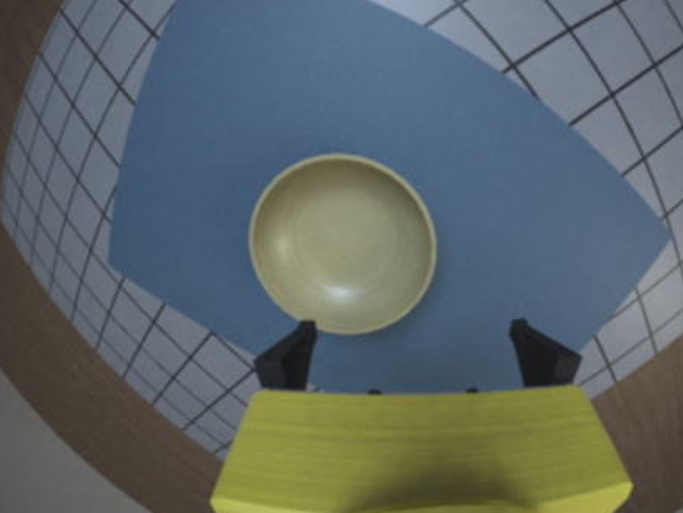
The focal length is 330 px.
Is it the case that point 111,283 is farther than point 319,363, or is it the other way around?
point 111,283

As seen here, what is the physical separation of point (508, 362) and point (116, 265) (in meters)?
0.422

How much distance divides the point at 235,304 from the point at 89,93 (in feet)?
0.904

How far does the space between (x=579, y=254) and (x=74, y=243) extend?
21.00 inches

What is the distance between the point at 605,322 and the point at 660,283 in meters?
0.072

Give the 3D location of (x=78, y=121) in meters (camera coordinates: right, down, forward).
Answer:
(-0.286, -0.151, 0.262)

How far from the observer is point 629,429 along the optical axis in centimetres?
108.9

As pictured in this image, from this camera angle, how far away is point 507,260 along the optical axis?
23.6 centimetres

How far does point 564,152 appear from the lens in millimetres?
197

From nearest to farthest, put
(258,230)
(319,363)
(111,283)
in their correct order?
(258,230), (319,363), (111,283)

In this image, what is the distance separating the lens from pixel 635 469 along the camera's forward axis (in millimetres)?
1199

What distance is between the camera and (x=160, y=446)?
1.825 m

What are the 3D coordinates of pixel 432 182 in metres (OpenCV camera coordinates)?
(0.063, -0.054, 0.228)

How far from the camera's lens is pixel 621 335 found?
0.771 feet

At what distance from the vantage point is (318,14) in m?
0.198

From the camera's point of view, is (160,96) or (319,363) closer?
(160,96)

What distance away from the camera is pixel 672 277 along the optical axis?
20.2cm

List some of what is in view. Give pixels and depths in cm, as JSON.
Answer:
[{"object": "bowl", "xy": [343, 243], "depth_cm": 25.4}]
